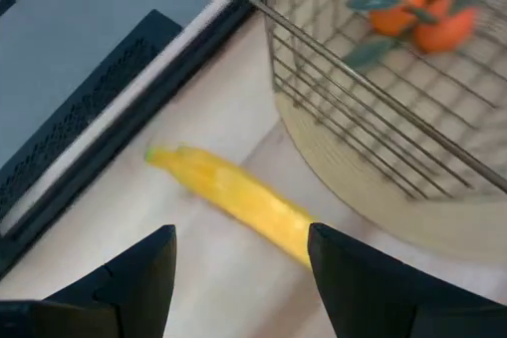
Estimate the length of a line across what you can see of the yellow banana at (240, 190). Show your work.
Physical span ≈ 3.4 cm
Opposite edges: (227, 210), (250, 175)
Span in pixels = √((250 - 227)² + (210 - 175)²) = 42 px
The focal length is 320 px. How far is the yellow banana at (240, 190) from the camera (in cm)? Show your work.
Distance = focal length × physical span / span in pixels = 320 × 3.4 / 42 = 25.9 cm
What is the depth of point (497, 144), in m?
0.28
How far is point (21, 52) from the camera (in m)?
1.44
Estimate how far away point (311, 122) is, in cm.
30.4
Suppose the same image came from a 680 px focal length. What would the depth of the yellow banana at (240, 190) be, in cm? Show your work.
Distance = focal length × physical span / span in pixels = 680 × 3.4 / 42 = 55.0 cm
